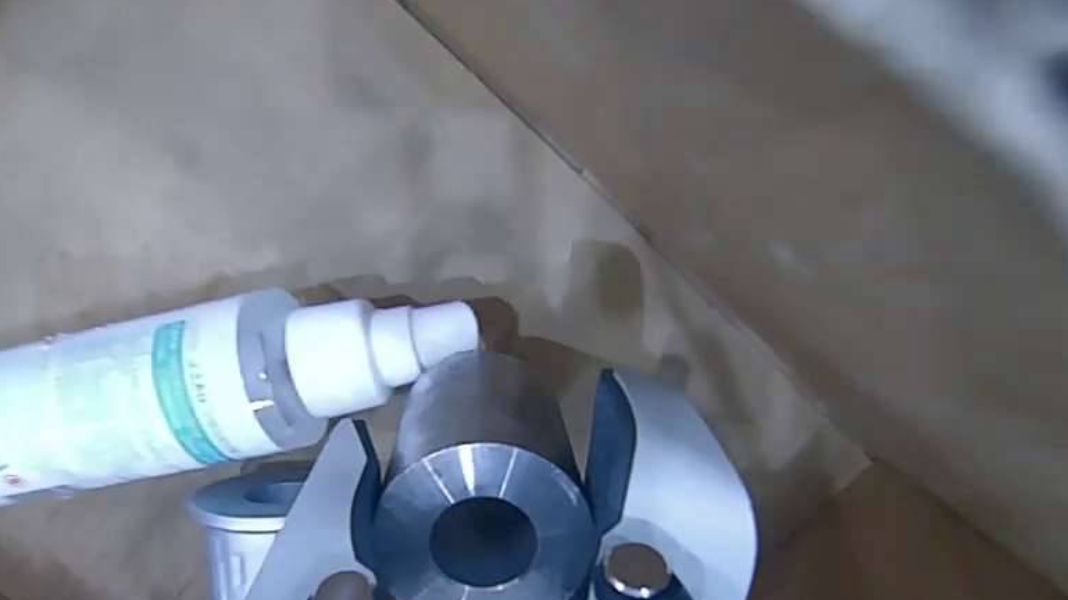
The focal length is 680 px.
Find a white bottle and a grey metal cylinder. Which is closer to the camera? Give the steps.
White bottle: at (235, 378), depth ≈ 15.3 cm
Grey metal cylinder: at (482, 520), depth ≈ 10.4 cm
Depths: 10.4 < 15.3
Answer: grey metal cylinder
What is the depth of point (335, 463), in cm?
11.2
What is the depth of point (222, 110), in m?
0.168
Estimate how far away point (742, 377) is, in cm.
18.6
